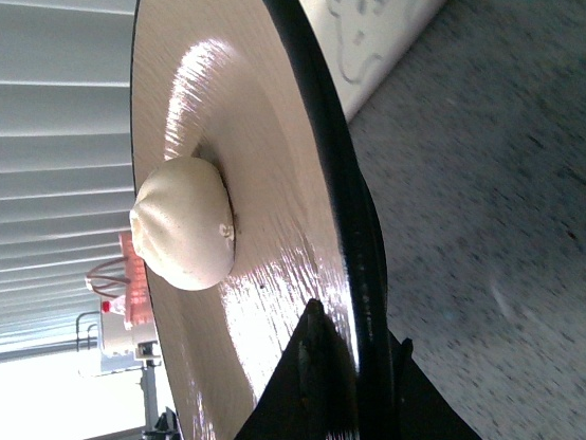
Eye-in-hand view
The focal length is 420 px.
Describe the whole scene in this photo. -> A pale, rounded, bun-like item rests on a shiny beige dish with a dark rim, with black gripper fingers nearby. The dish is on a speckled grey surface, next to part of a white object with a raised pattern. In the background there are pale horizontal slats, a pinkish-red basket and a bright area.
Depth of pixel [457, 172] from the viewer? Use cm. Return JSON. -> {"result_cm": 19.7}
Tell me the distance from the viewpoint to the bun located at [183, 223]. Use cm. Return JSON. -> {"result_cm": 16.1}
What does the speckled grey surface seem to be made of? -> Stone or a stone-like material
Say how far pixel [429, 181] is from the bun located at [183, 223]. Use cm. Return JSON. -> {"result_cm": 12.7}
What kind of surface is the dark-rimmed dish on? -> It is on a grey, speckled countertop.
